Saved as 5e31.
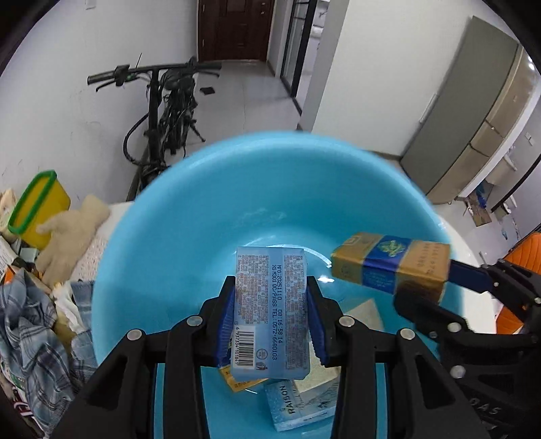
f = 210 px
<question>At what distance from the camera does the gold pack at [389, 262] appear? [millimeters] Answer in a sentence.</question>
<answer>The gold pack at [389, 262] appears at a camera distance of 117 mm.</answer>
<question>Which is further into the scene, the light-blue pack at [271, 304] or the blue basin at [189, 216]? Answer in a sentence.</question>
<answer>Comparing the blue basin at [189, 216] and the light-blue pack at [271, 304], the more distant object is the blue basin.</answer>
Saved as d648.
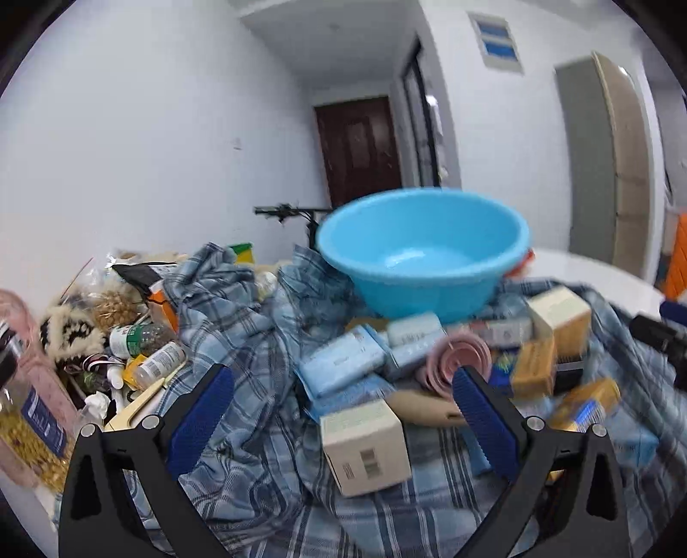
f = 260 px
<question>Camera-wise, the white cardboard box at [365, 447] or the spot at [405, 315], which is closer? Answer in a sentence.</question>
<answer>Looking at the white cardboard box at [365, 447] and the spot at [405, 315], the camera sits closer to the white cardboard box at [365, 447].</answer>
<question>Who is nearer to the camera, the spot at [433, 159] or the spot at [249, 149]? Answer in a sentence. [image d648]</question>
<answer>Out of the spot at [433, 159] and the spot at [249, 149], closest to the camera is the spot at [249, 149].</answer>
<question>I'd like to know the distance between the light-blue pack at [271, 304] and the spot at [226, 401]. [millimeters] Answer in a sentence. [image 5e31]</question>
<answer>The distance from the light-blue pack at [271, 304] to the spot at [226, 401] is 152 mm.</answer>
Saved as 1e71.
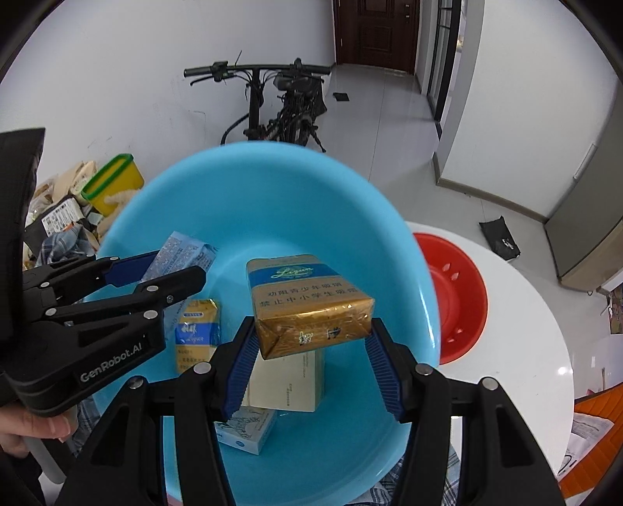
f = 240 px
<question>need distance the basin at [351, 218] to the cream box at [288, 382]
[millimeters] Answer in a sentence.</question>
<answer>The estimated distance from the cream box at [288, 382] to the basin at [351, 218] is 132 mm.</answer>
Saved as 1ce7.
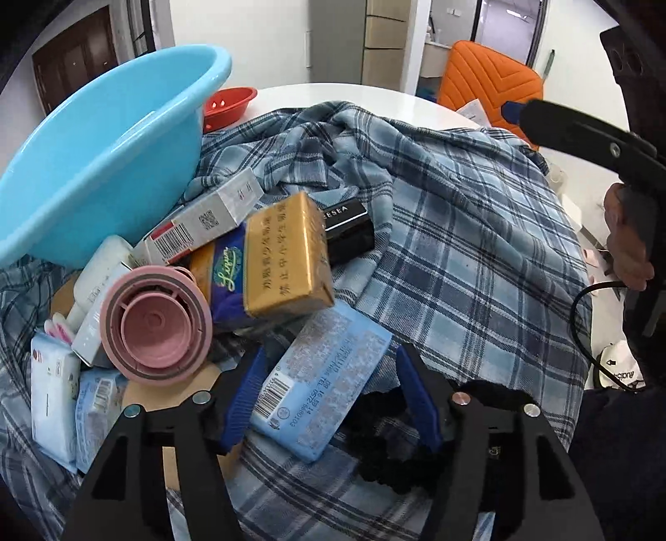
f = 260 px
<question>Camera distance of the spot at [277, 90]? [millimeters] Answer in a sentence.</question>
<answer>In camera coordinates, the spot at [277, 90] has a depth of 409 mm.</answer>
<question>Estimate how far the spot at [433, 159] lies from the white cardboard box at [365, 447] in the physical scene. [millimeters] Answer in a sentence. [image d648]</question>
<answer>The distance from the white cardboard box at [365, 447] to the spot at [433, 159] is 2660 mm.</answer>
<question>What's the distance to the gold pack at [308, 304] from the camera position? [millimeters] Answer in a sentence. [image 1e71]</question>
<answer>The distance from the camera to the gold pack at [308, 304] is 109 mm.</answer>
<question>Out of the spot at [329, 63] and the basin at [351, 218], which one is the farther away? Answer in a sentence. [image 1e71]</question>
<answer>Of the spot at [329, 63] and the basin at [351, 218], the camera is farther from the spot at [329, 63].</answer>
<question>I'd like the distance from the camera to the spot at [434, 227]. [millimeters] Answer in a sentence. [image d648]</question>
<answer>The distance from the camera to the spot at [434, 227] comes out to 474 mm.</answer>
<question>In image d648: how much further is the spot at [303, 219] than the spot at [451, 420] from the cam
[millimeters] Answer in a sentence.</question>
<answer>The camera's distance to the spot at [303, 219] is greater than its distance to the spot at [451, 420] by 2341 mm.</answer>
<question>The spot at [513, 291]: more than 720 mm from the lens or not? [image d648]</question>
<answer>no</answer>
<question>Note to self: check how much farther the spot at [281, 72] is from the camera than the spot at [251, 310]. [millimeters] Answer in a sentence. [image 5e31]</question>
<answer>The offset in depth of the spot at [281, 72] relative to the spot at [251, 310] is 2228 mm.</answer>
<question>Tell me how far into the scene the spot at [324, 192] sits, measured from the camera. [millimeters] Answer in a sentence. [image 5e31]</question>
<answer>The spot at [324, 192] is at a depth of 188 mm.</answer>
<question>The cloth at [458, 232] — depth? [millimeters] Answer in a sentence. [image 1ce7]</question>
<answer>The image puts the cloth at [458, 232] at a depth of 192 mm.</answer>
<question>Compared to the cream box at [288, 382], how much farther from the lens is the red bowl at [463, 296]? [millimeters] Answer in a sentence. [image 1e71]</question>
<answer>Relative to the cream box at [288, 382], the red bowl at [463, 296] is further back by 80 mm.</answer>
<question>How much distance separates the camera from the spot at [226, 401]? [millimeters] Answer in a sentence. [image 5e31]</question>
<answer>The spot at [226, 401] appears at a camera distance of 153 mm.</answer>
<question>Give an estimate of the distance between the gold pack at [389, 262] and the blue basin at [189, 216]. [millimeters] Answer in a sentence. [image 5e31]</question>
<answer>The distance of the gold pack at [389, 262] from the blue basin at [189, 216] is about 146 mm.</answer>
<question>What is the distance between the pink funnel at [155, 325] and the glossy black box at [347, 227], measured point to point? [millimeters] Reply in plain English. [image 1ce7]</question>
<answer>Straight-line distance, the pink funnel at [155, 325] to the glossy black box at [347, 227]: 117 mm.</answer>
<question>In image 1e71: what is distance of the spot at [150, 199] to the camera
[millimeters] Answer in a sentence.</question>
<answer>The distance between the lens and the spot at [150, 199] is 189 mm.</answer>
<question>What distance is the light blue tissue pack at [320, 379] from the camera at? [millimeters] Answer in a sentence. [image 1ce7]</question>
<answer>Looking through the camera, the light blue tissue pack at [320, 379] is about 111 mm away.</answer>
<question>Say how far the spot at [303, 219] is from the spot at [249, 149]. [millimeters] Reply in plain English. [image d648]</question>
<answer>Straight-line distance, the spot at [303, 219] to the spot at [249, 149]: 1160 mm.</answer>
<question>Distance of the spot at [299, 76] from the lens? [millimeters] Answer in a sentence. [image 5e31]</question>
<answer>Measured from the camera, the spot at [299, 76] is 1828 mm away.</answer>
